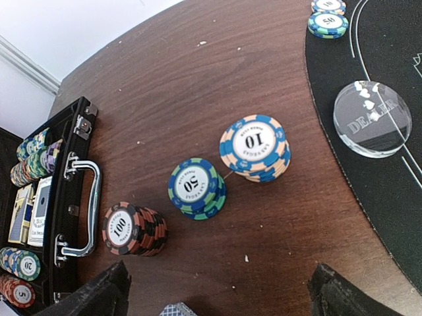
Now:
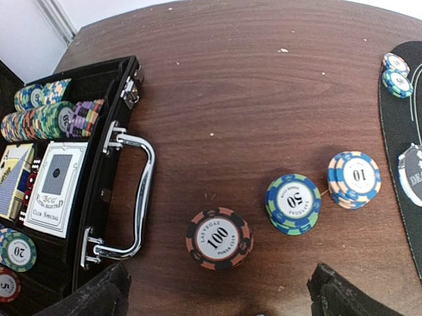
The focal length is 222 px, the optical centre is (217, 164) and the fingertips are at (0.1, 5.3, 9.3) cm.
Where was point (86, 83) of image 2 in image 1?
[61, 127]
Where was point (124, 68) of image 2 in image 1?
[75, 109]
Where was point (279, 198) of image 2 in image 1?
[177, 185]
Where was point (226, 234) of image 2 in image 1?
[124, 224]
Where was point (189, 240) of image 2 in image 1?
[104, 232]
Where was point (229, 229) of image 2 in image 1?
[126, 219]
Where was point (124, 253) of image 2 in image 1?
[81, 251]
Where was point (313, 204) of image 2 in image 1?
[209, 184]
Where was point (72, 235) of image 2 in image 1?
[46, 242]
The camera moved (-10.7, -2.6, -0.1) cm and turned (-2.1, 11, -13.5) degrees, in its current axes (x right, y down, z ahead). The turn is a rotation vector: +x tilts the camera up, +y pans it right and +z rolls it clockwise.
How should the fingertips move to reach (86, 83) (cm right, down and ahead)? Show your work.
Same point in image 1: (61, 127)
Lens distortion: too large to triangulate
Depth ~ 23.0 cm
Right of the camera ~ -16.1 cm
Down from the camera ~ -10.0 cm
Offset = (right, down, depth) - fingertips = (-16.1, -10.0, 23.0) - (0.1, 5.3, 9.3) = (-16.2, -15.3, 13.7) cm
Between the fingers? no
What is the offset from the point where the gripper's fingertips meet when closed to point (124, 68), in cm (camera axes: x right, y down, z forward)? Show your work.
Same point in image 1: (75, 109)
Lens distortion: too large to triangulate
Depth ~ 20.1 cm
Right of the camera ~ -9.6 cm
Down from the camera ~ -9.9 cm
Offset = (right, down, depth) - fingertips = (-9.6, -9.9, 20.1) - (0.1, 5.3, 9.3) = (-9.7, -15.2, 10.8) cm
Between the fingers? no
